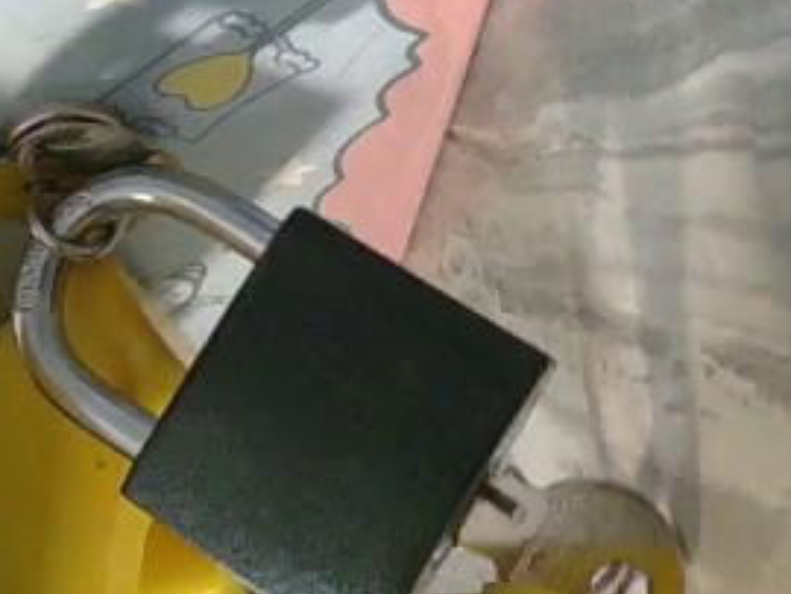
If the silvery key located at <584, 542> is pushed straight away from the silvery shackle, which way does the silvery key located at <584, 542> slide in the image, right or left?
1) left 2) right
2
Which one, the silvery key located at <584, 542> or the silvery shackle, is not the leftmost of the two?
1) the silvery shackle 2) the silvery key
2
